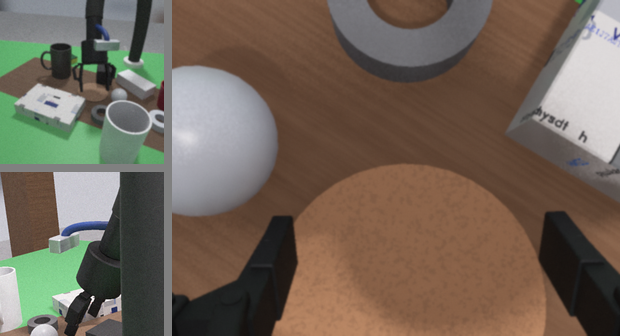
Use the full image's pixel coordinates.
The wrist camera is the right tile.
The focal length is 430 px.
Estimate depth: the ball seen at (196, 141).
About 0.114 metres.
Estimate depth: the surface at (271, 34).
About 0.165 metres.
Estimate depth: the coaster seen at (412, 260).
About 0.156 metres.
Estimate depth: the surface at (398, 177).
About 0.158 metres.
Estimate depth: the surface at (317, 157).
About 0.161 metres.
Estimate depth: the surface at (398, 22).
About 0.168 metres.
